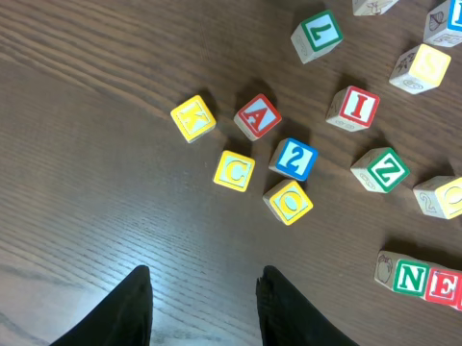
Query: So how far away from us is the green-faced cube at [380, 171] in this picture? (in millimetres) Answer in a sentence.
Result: In this image, the depth of the green-faced cube at [380, 171] is roughly 274 mm.
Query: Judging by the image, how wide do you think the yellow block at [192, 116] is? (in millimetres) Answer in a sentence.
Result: The width across the yellow block at [192, 116] works out to 29 mm.
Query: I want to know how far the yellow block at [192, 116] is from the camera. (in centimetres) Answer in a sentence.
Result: The yellow block at [192, 116] is at a depth of 27.1 cm.
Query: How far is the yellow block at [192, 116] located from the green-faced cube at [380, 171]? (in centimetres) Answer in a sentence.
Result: The green-faced cube at [380, 171] lies at a distance from the yellow block at [192, 116] of about 17.2 cm.
